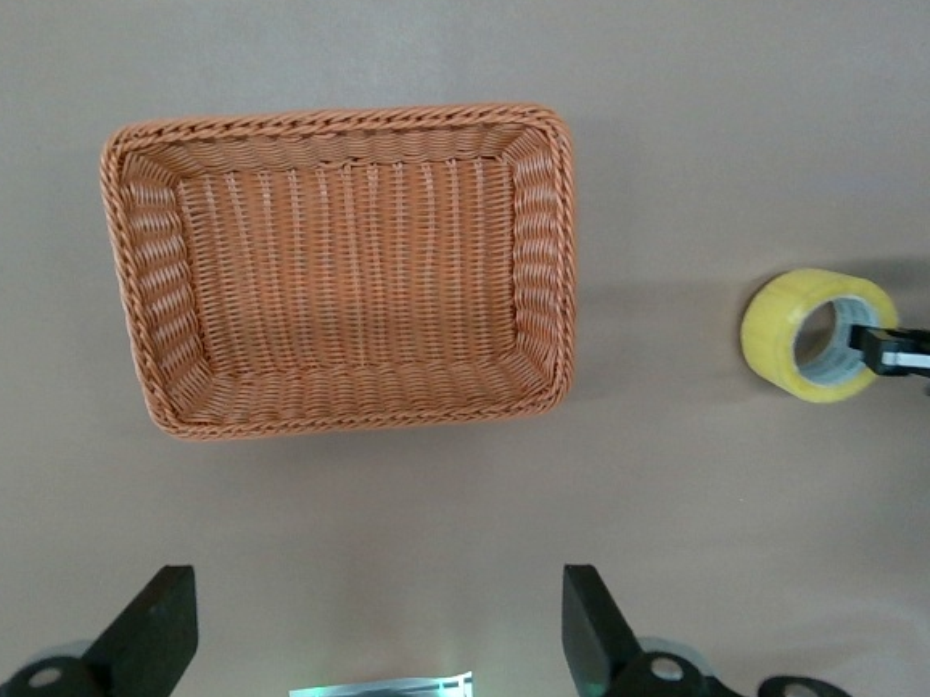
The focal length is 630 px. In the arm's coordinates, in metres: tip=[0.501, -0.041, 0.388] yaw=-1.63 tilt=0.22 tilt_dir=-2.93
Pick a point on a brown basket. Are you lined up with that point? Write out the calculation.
Brown basket: pixel (343, 272)
Where the gripper would land: (380, 281)
Gap right in the image ≈ -0.031 m
Gap up in the image ≈ 0.008 m
Image right, in the arm's axes = (cos(yaw), sin(yaw)) = (cos(-1.63), sin(-1.63)) = (-0.059, -0.998)
Image up, in the arm's axes = (-sin(yaw), cos(yaw)) = (0.998, -0.059)
Move = gap right * image right + gap up * image up = -0.031 * (-0.059, -0.998) + 0.008 * (0.998, -0.059) = (0.010, 0.030) m
New position = tip + move = (0.501, -0.041) + (0.010, 0.030) = (0.511, -0.011) m
Distance to move = sqrt(0.010^2 + 0.030^2) = 0.032 m
Lined up (within 0.02 m)? 0.032 >= 0.02, so no
